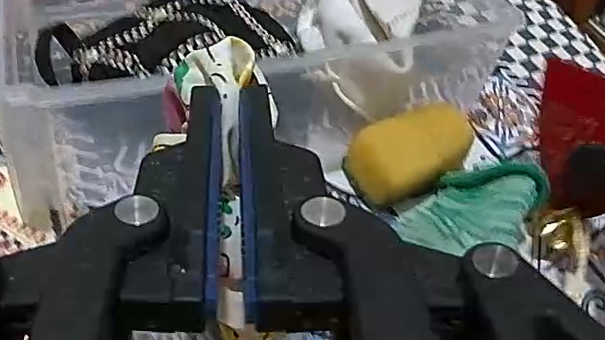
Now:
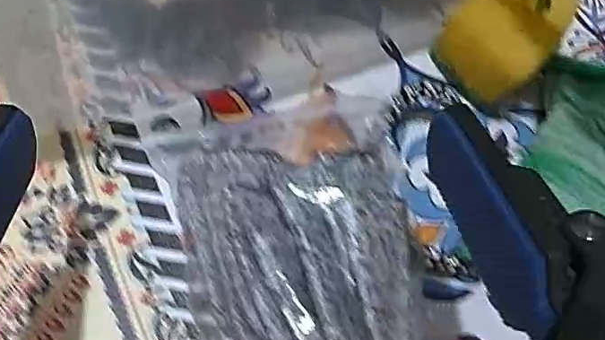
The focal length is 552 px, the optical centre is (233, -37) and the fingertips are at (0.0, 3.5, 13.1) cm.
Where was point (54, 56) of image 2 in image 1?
[49, 153]
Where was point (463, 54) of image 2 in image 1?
[363, 171]
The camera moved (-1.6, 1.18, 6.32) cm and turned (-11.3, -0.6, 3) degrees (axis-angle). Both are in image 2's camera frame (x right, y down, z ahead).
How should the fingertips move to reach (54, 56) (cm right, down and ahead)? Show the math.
Match in image 1: (49, 153)
Lens distortion: too large to triangulate
Estimated depth ≈ 14.1 cm
Right of the camera ≈ -4.8 cm
Down from the camera ≈ 2.5 cm
Offset = (right, down, depth) − fingertips = (-4.8, 2.5, 14.1) − (0.0, 3.5, 13.1) = (-4.8, -1.0, 1.0) cm
Between the fingers? maybe
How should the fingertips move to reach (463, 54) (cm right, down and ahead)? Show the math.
Match in image 1: (363, 171)
Lens distortion: noticeable, but triangulation still works here
With the camera's turn undone = (363, 171) rotated by (11.3, 0.6, -3) degrees = (370, 48)
Parallax in x = 370 − 463 = -93 px
Pixels from centre = 370 − 233 = 137 px
Depth = (focal length × move right − pixels from centre × move ahead) ÷ parallax = (552 × (-1.6) − 137 × 6.32) ÷ (-93) = (-883.2 − 865.84) ÷ (-93) = -1749.04 ÷ (-93) = 18.8 cm
Right of the camera ≈ 8.5 cm
Down from the camera ≈ 3.3 cm
Offset = (right, down, depth) − fingertips = (8.5, 3.3, 18.8) − (0.0, 3.5, 13.1) = (8.5, -0.2, 5.7) cm
Between the fingers? no
